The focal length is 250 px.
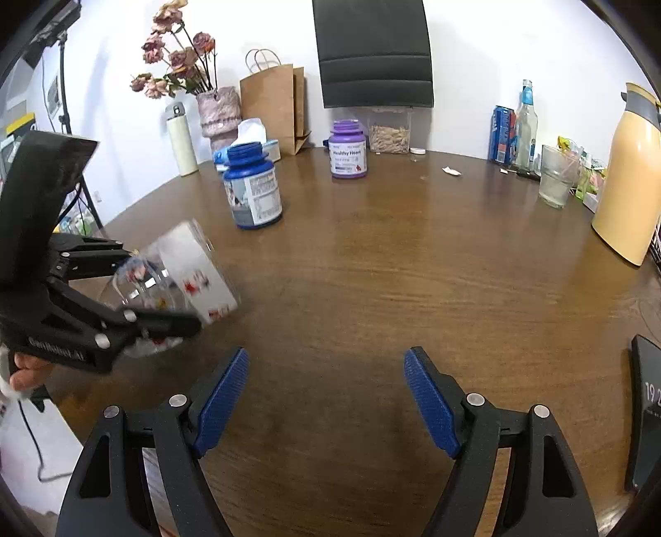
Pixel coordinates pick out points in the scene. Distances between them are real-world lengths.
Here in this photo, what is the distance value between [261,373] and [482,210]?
333mm

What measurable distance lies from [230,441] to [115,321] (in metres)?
0.089

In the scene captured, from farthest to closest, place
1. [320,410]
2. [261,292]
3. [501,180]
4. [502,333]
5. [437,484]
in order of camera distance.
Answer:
[501,180] → [261,292] → [502,333] → [320,410] → [437,484]

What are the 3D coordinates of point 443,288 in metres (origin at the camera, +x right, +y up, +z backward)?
(0.094, -0.007, -0.191)

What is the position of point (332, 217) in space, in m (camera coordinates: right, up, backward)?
(0.007, 0.074, -0.295)

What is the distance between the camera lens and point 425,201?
31.8 cm

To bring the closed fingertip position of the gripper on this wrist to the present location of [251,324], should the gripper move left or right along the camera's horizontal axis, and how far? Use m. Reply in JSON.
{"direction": "left", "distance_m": 0.057}

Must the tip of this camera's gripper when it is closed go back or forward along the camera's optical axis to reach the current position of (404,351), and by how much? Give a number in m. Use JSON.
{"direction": "forward", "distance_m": 0.022}

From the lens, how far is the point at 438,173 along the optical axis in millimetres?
417

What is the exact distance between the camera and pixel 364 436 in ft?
0.372

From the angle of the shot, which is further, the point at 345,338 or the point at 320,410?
the point at 345,338

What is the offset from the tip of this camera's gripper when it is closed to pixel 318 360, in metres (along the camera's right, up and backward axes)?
(-0.007, -0.014, -0.024)

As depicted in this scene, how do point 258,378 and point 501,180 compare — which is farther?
point 501,180

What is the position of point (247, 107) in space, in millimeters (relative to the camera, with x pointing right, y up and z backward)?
(-230, 499, -584)

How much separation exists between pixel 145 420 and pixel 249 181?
0.246 meters

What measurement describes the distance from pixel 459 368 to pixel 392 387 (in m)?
0.045

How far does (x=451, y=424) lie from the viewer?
0.061 m

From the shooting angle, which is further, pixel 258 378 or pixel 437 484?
pixel 258 378

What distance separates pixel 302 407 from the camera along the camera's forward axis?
13.0 centimetres

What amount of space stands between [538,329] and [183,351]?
27.4 centimetres

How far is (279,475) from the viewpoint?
0.099 m

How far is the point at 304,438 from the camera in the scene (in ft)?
0.377

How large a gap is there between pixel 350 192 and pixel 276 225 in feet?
0.421

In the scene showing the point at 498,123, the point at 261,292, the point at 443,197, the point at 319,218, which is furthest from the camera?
the point at 498,123

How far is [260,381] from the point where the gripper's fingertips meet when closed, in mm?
52

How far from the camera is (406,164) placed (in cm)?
46.8

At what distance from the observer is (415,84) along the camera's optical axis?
0.388 meters
